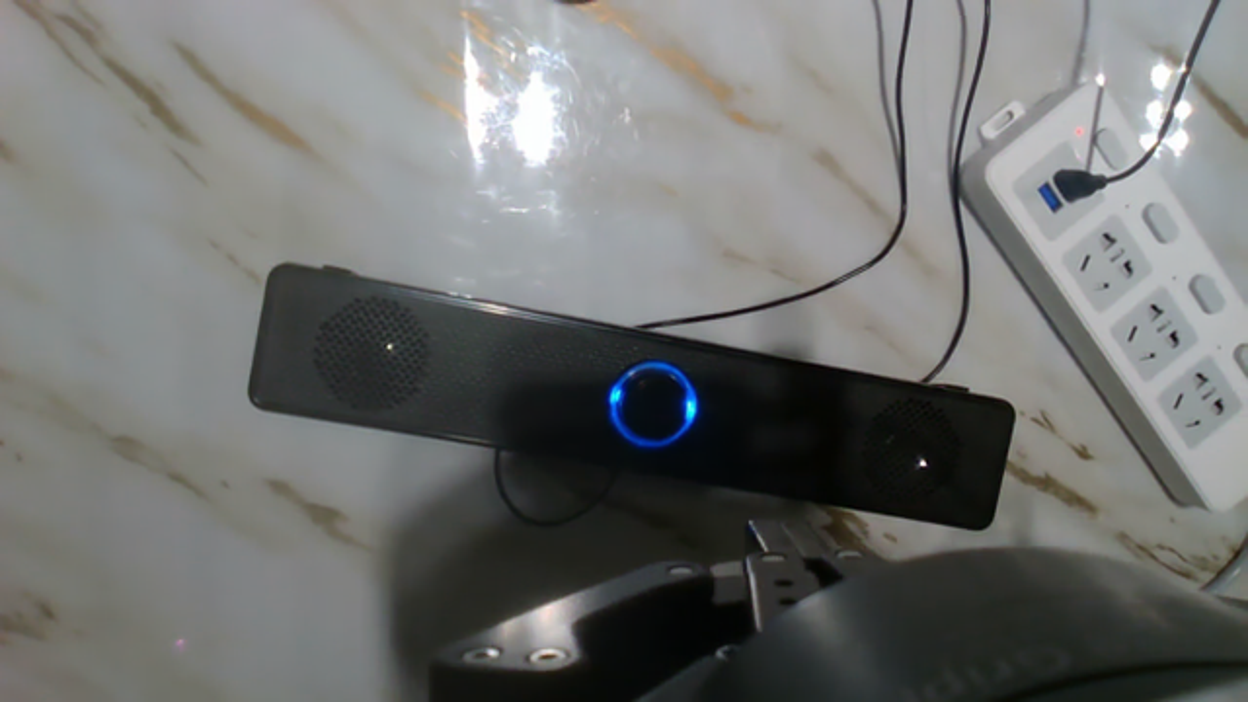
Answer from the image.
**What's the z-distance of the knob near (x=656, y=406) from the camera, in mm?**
364mm

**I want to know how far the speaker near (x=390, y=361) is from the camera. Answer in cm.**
35.0cm

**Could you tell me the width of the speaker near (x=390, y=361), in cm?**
5.8cm

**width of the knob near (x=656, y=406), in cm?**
3.6cm

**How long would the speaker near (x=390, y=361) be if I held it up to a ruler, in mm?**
313mm

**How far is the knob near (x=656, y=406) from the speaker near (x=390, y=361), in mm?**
108mm

